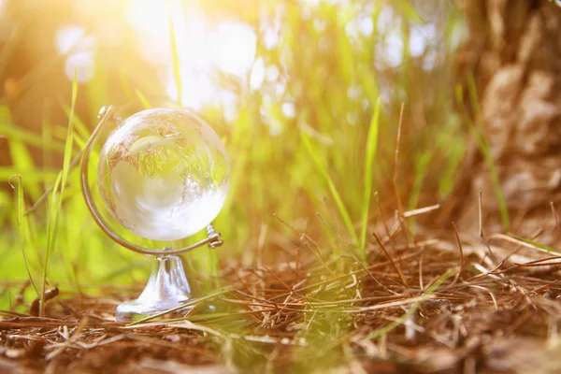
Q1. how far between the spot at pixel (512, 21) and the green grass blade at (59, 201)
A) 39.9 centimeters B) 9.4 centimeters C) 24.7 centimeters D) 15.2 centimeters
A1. C)

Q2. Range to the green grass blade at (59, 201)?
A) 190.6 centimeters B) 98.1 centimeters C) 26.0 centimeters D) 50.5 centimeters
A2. C)

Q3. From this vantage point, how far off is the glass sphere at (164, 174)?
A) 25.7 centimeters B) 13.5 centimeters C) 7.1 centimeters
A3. A)

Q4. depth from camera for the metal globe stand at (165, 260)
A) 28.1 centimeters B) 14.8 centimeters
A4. A)

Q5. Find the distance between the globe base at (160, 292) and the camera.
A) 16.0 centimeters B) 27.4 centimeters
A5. B)

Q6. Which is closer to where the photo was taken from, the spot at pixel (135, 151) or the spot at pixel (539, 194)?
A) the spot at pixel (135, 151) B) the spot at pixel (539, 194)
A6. A)

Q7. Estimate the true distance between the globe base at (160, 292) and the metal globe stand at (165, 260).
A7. 1.4 centimeters

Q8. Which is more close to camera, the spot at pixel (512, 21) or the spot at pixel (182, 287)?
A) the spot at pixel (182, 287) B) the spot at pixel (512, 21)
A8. A)

